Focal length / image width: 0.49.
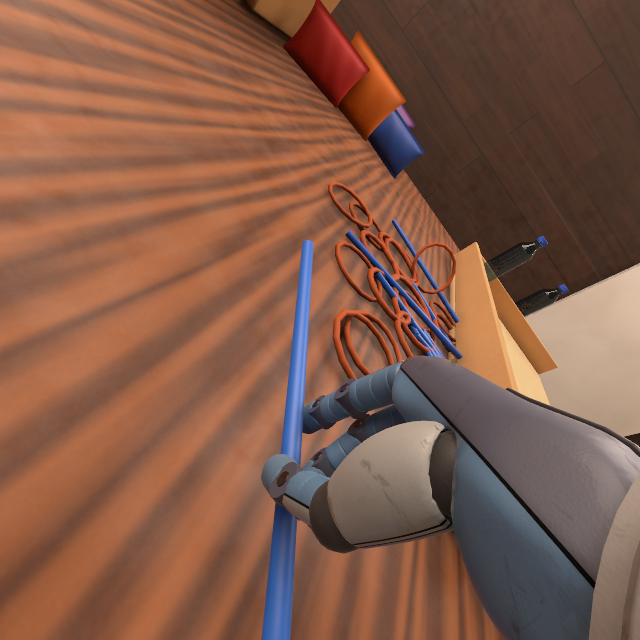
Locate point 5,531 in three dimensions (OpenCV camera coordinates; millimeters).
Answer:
(-123, 83, 128)

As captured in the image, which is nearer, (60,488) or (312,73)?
(60,488)

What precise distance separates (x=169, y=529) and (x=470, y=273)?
0.968 metres

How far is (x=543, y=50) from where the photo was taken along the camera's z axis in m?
1.390

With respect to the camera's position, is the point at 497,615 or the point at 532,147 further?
the point at 532,147

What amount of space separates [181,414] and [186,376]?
0.084ft

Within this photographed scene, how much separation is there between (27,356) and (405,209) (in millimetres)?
1070

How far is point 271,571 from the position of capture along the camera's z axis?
0.119 meters

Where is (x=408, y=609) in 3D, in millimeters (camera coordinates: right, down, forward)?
(70, 229, 258)

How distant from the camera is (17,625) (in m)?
0.120

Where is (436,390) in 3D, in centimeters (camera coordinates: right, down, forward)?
(3.2, 2.0, 9.1)

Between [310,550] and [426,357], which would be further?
[310,550]

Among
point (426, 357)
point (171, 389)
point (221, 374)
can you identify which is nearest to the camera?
point (426, 357)

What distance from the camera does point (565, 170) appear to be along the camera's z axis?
153.1cm

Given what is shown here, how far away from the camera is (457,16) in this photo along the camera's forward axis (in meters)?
1.437

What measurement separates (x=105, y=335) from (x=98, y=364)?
0.019 metres

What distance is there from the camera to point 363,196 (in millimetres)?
764

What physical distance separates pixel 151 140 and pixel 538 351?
1.446m

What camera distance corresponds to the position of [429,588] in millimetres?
287

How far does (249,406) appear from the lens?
0.792ft

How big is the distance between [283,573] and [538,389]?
1.302 metres

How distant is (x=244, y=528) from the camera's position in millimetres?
196

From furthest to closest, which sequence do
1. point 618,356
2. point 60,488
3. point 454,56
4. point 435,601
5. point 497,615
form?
point 618,356 → point 454,56 → point 435,601 → point 60,488 → point 497,615
